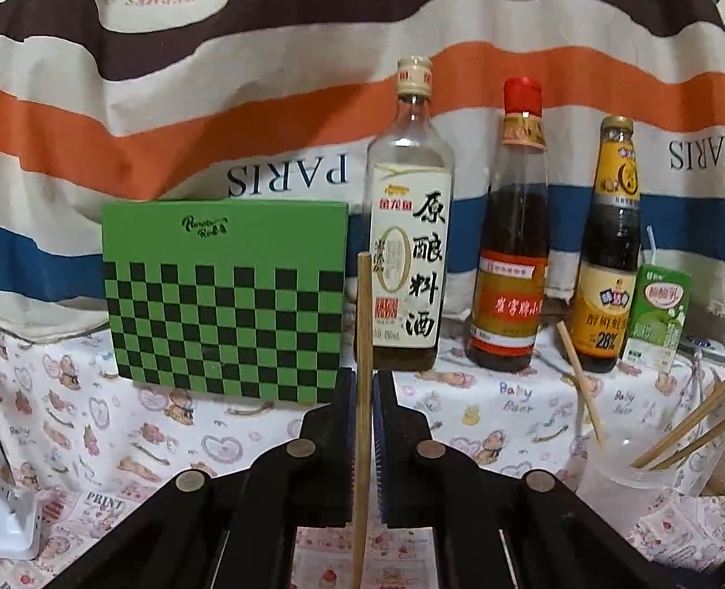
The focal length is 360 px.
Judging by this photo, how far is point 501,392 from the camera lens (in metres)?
0.266

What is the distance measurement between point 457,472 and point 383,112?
1.101ft

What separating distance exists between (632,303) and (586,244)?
0.327ft

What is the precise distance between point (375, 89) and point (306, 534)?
0.429 m

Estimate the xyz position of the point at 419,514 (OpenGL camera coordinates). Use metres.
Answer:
(0.012, -0.045, -0.062)

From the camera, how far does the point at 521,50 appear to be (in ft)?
0.889

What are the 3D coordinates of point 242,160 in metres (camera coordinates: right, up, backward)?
(-0.118, 0.131, -0.318)

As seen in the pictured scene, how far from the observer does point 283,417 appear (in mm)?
260

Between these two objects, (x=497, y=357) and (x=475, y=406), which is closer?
(x=475, y=406)

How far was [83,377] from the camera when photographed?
25.0cm

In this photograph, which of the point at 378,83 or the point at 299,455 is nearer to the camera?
the point at 299,455

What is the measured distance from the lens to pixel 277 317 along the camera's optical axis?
21.8 centimetres

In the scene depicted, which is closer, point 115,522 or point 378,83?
point 115,522

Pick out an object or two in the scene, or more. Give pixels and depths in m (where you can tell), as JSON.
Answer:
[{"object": "translucent plastic cup", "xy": [619, 465], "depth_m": 0.209}, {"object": "single wooden chopstick", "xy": [364, 404]}, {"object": "printed tablecloth", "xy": [101, 439], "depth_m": 0.257}]

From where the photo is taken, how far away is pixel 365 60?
0.296 meters

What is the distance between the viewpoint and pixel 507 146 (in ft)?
0.871

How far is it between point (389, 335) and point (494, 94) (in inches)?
9.07

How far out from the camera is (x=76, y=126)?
0.213 m
